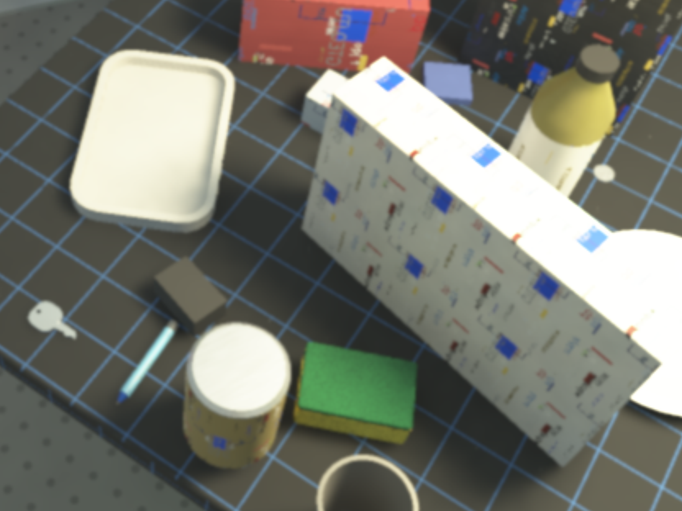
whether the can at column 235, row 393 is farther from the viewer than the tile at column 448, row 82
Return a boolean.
false
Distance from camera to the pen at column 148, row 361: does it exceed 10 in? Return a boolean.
true
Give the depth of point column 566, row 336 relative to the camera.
29 in
